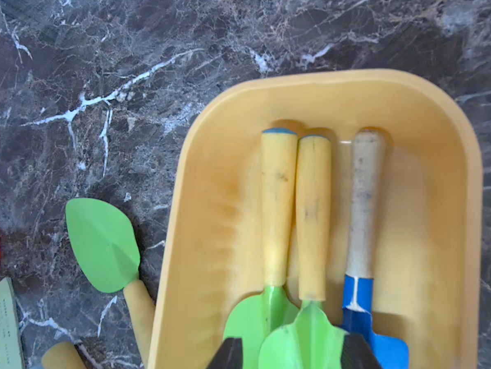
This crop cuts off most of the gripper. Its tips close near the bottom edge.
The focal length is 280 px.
How far must you still advance to be level with the yellow box at (427, 258), in centimeters? Digits only.

7.5

Give the depth of the pale handle at (370, 141) relative to the camera. Measure in centimeters. Digits only.

17.7

What left/right and up/down correction puts the pale handle at (370, 141) dead ahead of the jaws, in centimeters? Digits only. Use signs: + is right and down.

[5.2, -3.8]

